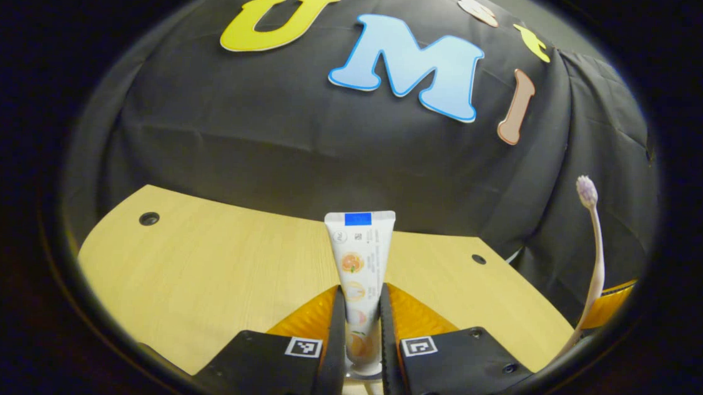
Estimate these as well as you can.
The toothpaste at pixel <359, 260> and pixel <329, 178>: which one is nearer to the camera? The toothpaste at pixel <359, 260>
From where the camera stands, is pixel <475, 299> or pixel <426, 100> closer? Pixel <475, 299>
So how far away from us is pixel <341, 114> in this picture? ~43.3 centimeters
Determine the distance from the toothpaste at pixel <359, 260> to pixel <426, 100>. ~50.0 centimeters
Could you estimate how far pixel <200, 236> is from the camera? ~32.3 centimeters
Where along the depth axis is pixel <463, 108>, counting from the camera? ~45.0 centimeters
